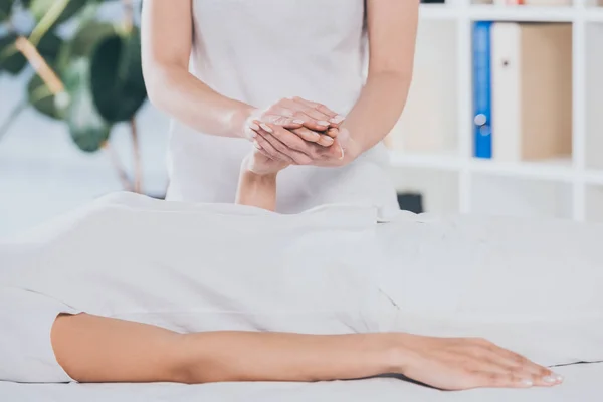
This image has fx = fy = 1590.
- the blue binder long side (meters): 0.32
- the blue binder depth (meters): 3.70
